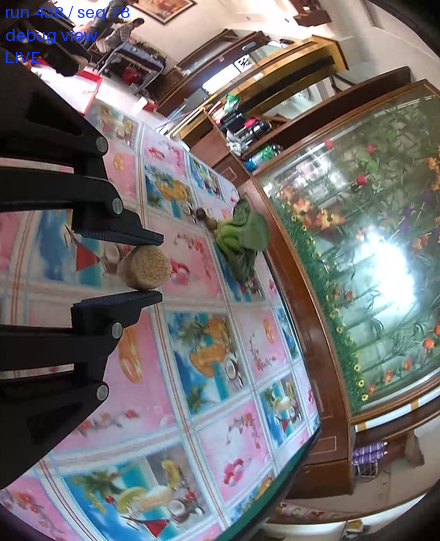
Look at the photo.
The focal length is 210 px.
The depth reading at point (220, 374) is 23.8 centimeters.
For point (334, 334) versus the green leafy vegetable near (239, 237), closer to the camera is the green leafy vegetable near (239, 237).
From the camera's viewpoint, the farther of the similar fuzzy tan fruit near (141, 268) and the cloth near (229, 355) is the cloth.
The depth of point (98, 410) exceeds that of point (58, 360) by 7.1 centimeters.
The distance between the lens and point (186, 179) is 43.1 centimeters.
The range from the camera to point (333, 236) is 105.6 centimeters.
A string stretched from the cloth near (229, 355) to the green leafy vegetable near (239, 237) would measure 20.2 centimeters.
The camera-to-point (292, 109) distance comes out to 351.5 centimeters.
